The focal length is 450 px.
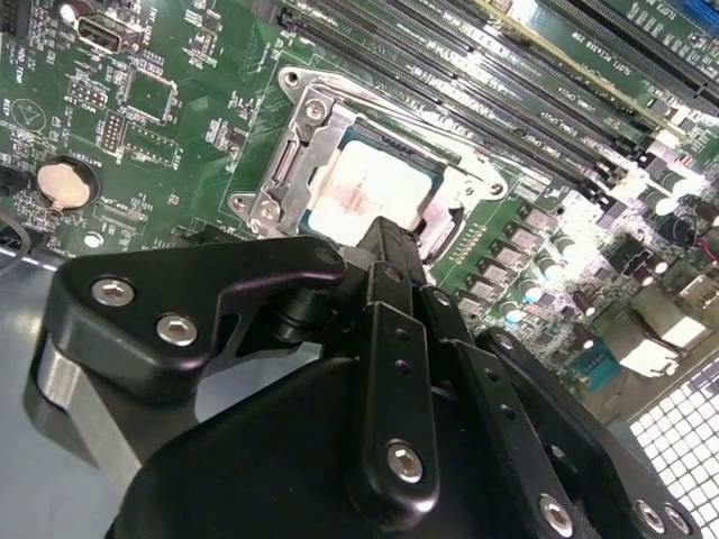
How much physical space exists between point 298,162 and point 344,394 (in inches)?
4.64

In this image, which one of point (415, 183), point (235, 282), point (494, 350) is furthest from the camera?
point (415, 183)

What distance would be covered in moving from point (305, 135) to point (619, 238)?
151 mm

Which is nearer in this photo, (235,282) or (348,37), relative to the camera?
(235,282)

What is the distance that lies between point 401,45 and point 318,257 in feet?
0.312

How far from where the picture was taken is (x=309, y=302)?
0.349ft

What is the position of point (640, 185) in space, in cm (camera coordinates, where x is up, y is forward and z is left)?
(3.2, 17.1, -11.0)

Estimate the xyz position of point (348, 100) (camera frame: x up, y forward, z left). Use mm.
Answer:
(63, 167, 3)

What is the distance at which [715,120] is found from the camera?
0.579ft

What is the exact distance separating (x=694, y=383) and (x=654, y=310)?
0.117ft

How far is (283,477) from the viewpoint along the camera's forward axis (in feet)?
0.199

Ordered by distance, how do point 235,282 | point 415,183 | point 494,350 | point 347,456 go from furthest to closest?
point 415,183
point 494,350
point 235,282
point 347,456

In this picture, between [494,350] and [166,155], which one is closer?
[494,350]

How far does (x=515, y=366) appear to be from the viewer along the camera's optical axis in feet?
0.358

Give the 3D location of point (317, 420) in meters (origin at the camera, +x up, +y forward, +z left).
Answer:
(-0.025, 0.072, 0.007)

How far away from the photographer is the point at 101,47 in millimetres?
147

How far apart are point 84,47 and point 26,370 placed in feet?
0.390

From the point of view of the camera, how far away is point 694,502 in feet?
0.596

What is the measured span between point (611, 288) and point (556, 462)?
0.504ft

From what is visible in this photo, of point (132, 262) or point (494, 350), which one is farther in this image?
point (494, 350)

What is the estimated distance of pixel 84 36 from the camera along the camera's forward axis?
0.145 m

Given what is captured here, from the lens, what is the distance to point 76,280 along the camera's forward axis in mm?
69

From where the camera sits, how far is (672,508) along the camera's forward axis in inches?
3.25
